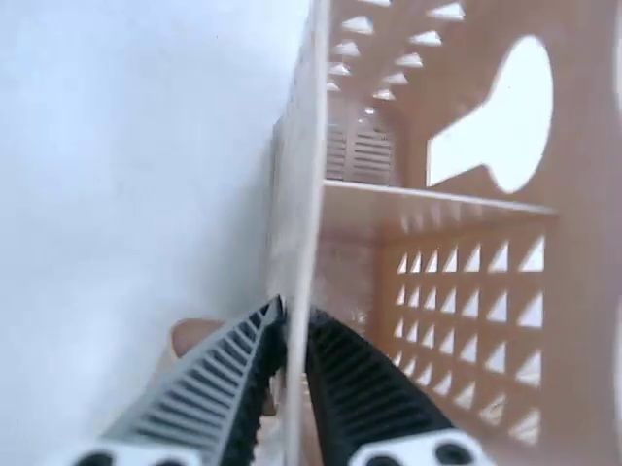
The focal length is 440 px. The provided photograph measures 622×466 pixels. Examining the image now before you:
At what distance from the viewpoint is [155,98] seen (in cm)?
27.5

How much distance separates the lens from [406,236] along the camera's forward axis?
23.5 centimetres

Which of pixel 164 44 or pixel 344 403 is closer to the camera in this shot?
pixel 344 403

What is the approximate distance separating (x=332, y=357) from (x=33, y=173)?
0.833 ft

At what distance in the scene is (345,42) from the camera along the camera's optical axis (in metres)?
0.220

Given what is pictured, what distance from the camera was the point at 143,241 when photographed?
269mm

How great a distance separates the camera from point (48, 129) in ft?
0.904

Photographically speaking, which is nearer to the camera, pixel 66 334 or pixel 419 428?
pixel 419 428

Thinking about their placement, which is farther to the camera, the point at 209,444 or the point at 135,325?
the point at 135,325

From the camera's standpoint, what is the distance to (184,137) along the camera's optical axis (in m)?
0.273

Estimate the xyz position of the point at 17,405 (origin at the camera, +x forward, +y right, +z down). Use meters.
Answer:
(0.264, -0.177, 0.104)

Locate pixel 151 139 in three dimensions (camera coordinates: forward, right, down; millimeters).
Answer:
(273, -99, -58)

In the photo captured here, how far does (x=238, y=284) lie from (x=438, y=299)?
0.383ft

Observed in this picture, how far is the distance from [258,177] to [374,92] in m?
0.086

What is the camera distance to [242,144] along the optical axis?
271 millimetres

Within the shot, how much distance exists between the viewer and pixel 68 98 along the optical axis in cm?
27.6

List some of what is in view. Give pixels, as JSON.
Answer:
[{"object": "basket", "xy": [467, 282]}]

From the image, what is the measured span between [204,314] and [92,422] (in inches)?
3.62
